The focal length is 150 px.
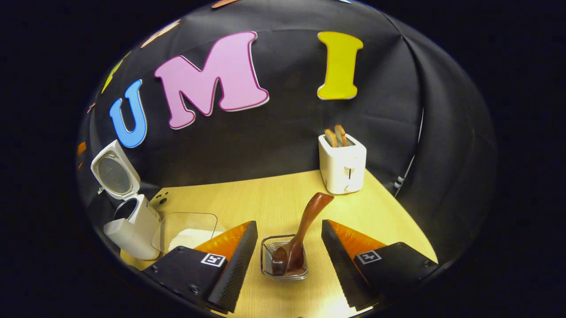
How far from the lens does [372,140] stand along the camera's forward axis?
480mm

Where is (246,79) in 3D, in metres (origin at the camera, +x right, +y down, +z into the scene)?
(-0.103, -0.265, 0.318)

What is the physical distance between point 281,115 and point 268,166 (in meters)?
0.226

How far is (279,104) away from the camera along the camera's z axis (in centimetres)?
39.1

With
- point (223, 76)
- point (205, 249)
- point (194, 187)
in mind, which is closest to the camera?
point (205, 249)

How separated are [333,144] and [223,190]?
0.460 meters

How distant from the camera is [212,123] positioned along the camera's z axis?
1.279 ft

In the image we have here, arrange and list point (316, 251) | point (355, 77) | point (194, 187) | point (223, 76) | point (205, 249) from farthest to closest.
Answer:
point (194, 187), point (355, 77), point (223, 76), point (316, 251), point (205, 249)

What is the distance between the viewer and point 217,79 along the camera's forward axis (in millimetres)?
300

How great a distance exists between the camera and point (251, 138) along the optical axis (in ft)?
1.494

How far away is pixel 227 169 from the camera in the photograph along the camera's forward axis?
0.533 m

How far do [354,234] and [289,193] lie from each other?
36.6 cm

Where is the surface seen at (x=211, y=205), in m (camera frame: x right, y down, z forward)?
(-0.271, 0.177, 0.455)

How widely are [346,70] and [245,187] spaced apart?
60.8cm

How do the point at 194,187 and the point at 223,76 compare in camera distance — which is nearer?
the point at 223,76

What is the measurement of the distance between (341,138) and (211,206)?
20.61 inches

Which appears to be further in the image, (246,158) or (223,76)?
(246,158)

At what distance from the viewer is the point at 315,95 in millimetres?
387

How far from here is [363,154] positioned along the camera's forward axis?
34.3cm

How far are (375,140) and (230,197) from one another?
0.619 meters

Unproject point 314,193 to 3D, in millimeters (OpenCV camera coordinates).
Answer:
(98, 111, 437)

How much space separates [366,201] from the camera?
0.353m
